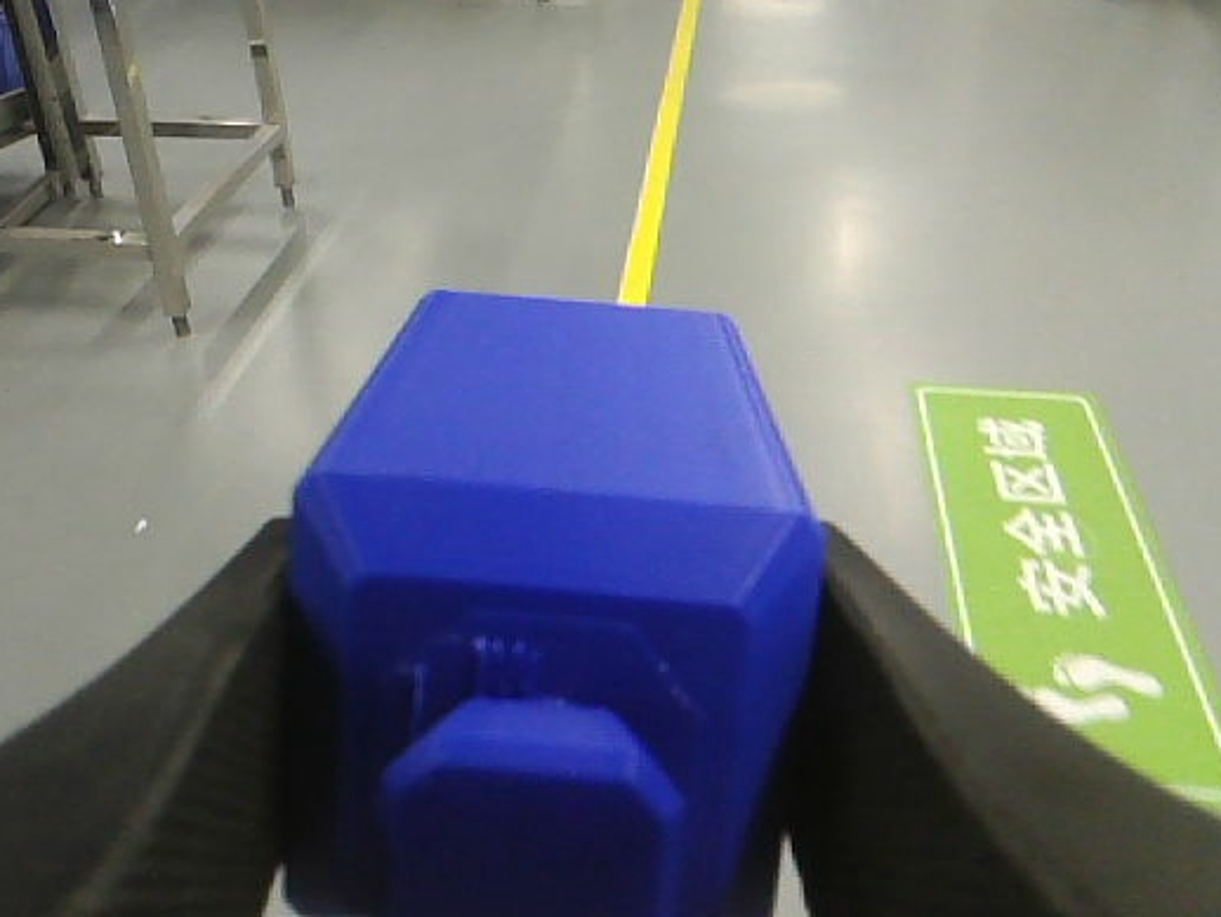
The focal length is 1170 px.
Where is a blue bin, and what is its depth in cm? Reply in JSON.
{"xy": [559, 569], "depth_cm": 8.8}
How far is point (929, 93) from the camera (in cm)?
311.0
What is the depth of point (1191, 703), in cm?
136.3
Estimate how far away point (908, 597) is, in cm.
10.8
